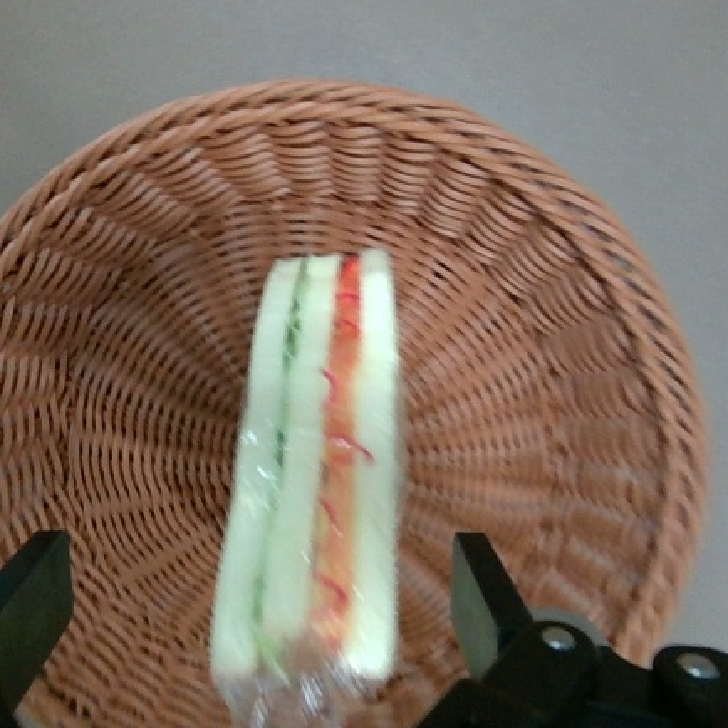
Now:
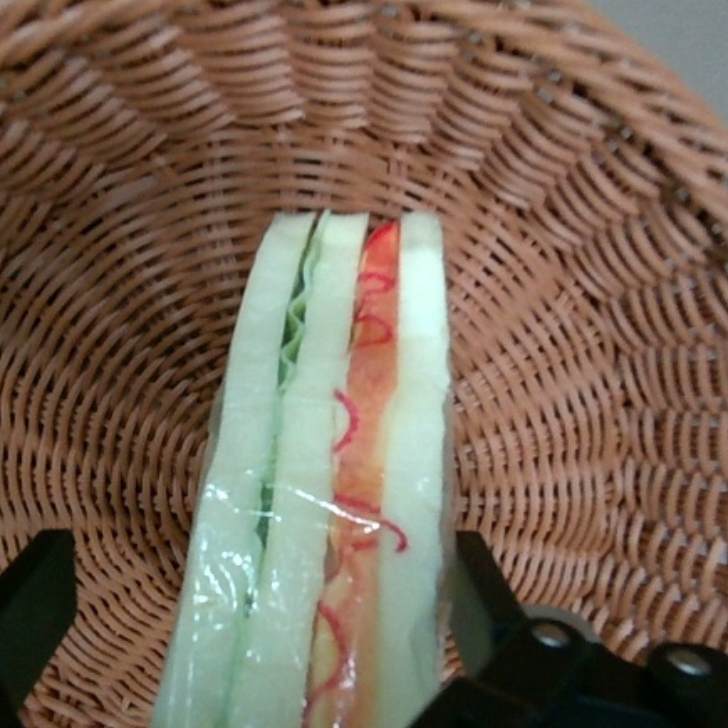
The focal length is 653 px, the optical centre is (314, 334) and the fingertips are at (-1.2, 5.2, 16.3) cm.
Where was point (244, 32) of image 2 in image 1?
[242, 145]
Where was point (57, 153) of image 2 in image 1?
[125, 234]
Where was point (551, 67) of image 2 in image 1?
[441, 148]
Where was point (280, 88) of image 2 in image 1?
[271, 175]
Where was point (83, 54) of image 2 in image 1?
[140, 171]
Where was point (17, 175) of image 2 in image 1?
[100, 252]
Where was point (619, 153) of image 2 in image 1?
[501, 196]
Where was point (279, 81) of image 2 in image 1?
[269, 171]
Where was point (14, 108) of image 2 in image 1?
[98, 209]
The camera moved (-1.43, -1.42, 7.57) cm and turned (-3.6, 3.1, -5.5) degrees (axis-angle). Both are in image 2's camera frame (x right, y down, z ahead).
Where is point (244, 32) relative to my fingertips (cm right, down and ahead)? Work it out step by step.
Match in image 1: (242, 145)
Lens distortion: small
Corrected for the turn = (242, 145) rotated by (3.6, -3.1, 5.5) degrees = (225, 90)
Disparity in y = 90 - 32 = 58 px
Pixels from centre = 90 - 334 = -244 px
Depth = (focal length · move down - pixels from centre · move ahead) / disparity = (653 · (-1.42) - (-244) · 7.57) / 58 = (-927.26 - (-1847.08)) / 58 = 919.82 / 58 = 15.9 cm
Right of the camera = (x - centre x) · depth / focal length = (244 - 314) · 15.9 / 653 = -1.7 cm
Down from the camera = (y - centre y) · depth / focal length = (32 - 334) · 15.9 / 653 = -7.4 cm
From the fingertips = (right, down, depth) - fingertips = (-1.7, -7.4, 15.9) - (-1.2, 5.2, 16.3) = (-0.5, -12.6, -0.4) cm
Between the fingers? no
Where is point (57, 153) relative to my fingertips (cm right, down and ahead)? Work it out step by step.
Match in image 1: (125, 234)
Lens distortion: small
Corrected for the turn = (125, 234) rotated by (3.6, -3.1, 5.5) degrees = (96, 169)
Disparity in x = 96 - 57 = 39 px
Pixels from centre = 96 - 314 = -218 px
Depth = (focal length · move right - pixels from centre · move ahead) / disparity = (653 · (-1.43) - (-218) · 7.57) / 39 = (-933.79 - (-1650.26)) / 39 = 716.47 / 39 = 18.4 cm
Right of the camera = (x - centre x) · depth / focal length = (57 - 314) · 18.4 / 653 = -7.2 cm
Down from the camera = (y - centre y) · depth / focal length = (153 - 334) · 18.4 / 653 = -5.1 cm
From the fingertips = (right, down, depth) - fingertips = (-7.2, -5.1, 18.4) - (-1.2, 5.2, 16.3) = (-6.0, -10.3, 2.1) cm
Between the fingers? no
